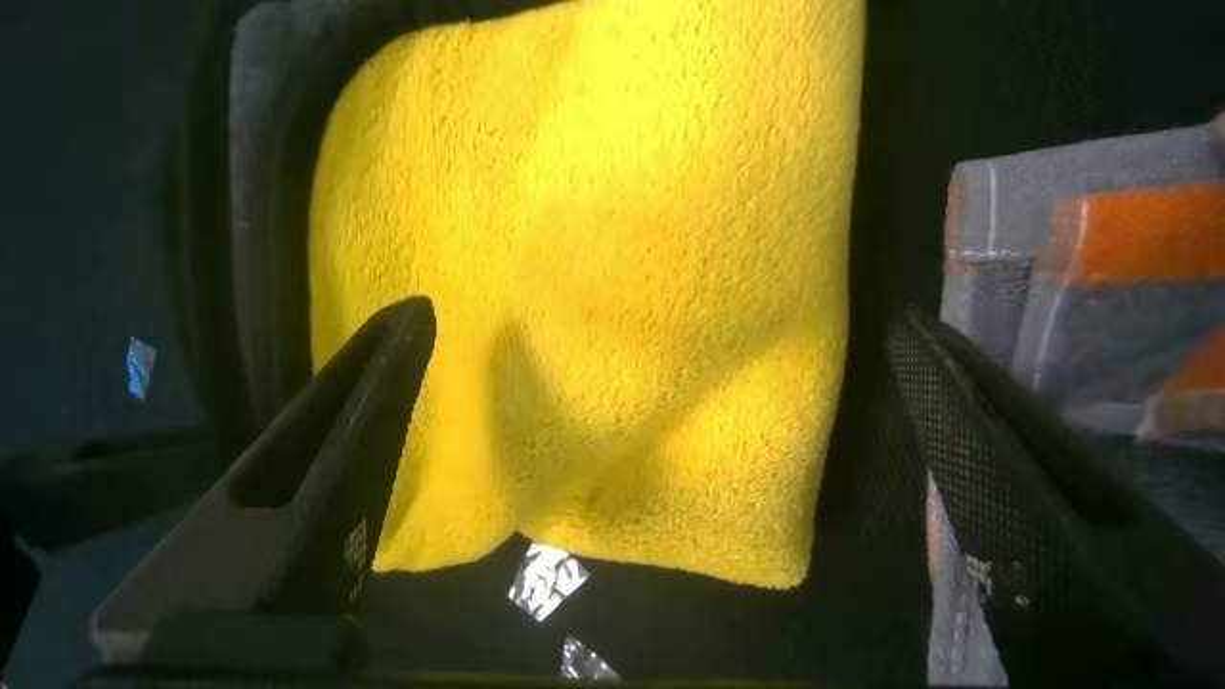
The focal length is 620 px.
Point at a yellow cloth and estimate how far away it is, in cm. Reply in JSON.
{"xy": [584, 173], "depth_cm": 13.9}
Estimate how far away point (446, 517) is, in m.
0.15
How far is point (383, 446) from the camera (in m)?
0.10
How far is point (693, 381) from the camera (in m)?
0.14
